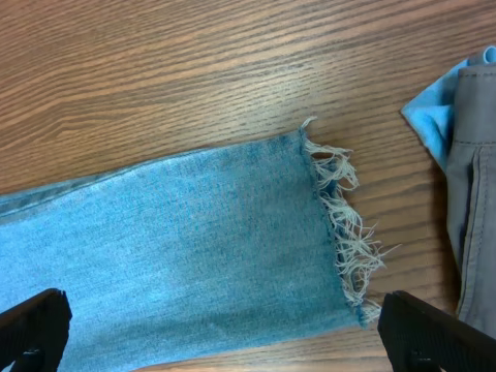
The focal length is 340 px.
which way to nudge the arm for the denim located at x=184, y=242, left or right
left
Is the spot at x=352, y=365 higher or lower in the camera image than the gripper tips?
lower
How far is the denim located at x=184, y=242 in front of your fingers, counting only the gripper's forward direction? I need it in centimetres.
13.2 centimetres
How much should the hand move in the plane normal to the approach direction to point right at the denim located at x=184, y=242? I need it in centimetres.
left: 3.0 centimetres / down: 6.8 centimetres
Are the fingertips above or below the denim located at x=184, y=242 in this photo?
below
